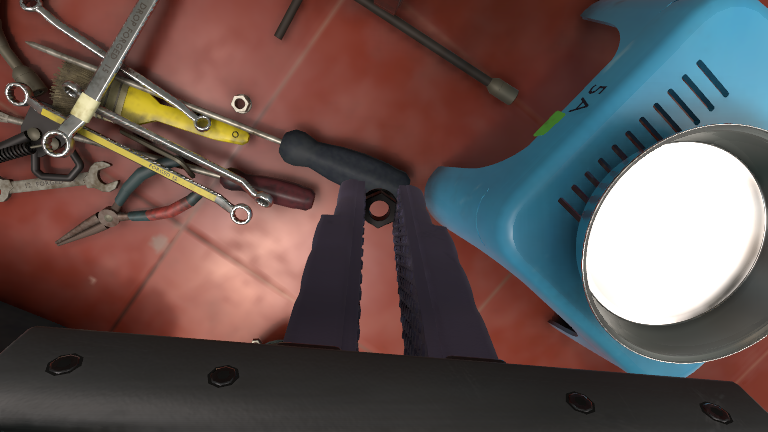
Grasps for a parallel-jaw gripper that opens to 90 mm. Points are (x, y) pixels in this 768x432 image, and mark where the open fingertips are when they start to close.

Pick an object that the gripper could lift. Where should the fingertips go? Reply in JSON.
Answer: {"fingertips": [[242, 123], [243, 82]]}

